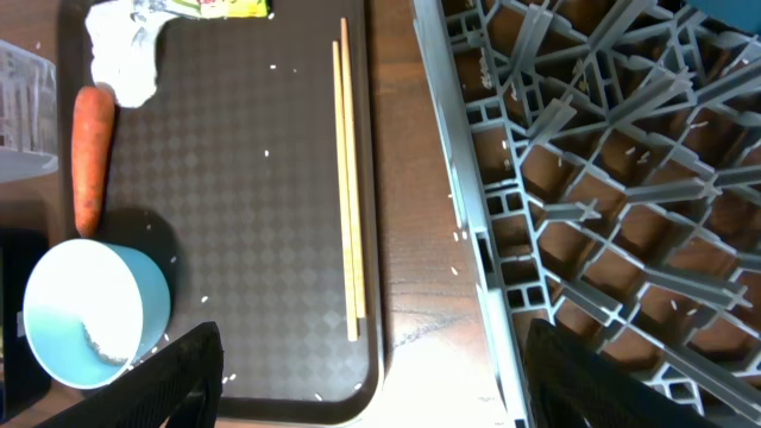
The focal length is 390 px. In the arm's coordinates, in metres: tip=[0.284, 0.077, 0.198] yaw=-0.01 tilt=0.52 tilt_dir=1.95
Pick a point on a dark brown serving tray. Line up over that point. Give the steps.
Dark brown serving tray: at (222, 195)
Where the gripper would land: (436, 270)
Error right in the picture: about -0.182 m
Error up in the picture: about 0.060 m
Picture right, in the arm's axes = (cos(yaw), sin(yaw)) = (cos(-0.01), sin(-0.01)) = (1.000, -0.010)
Picture up, in the arm's axes = (-sin(yaw), cos(yaw)) = (0.010, 1.000)
Move = error right * picture right + error up * picture up = -0.182 * (1.000, -0.010) + 0.060 * (0.010, 1.000) = (-0.181, 0.062) m
New position = tip + move = (0.284, 0.077) + (-0.181, 0.062) = (0.103, 0.139) m
Distance to move = sqrt((-0.181)^2 + 0.062^2) = 0.191 m
Lined up to begin with (within 0.02 m)? 0.191 >= 0.02, so no
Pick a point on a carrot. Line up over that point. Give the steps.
Carrot: at (93, 106)
Where the gripper would land: (436, 270)
Error right in the picture: about -0.296 m
Error up in the picture: about 0.139 m
Picture right, in the arm's axes = (cos(yaw), sin(yaw)) = (cos(-0.01), sin(-0.01)) = (1.000, -0.010)
Picture up, in the arm's axes = (-sin(yaw), cos(yaw)) = (0.010, 1.000)
Move = error right * picture right + error up * picture up = -0.296 * (1.000, -0.010) + 0.139 * (0.010, 1.000) = (-0.295, 0.142) m
New position = tip + move = (0.284, 0.077) + (-0.295, 0.142) = (-0.011, 0.219) m
Distance to move = sqrt((-0.295)^2 + 0.142^2) = 0.327 m
Lined up to begin with (within 0.02 m)? 0.327 >= 0.02, so no
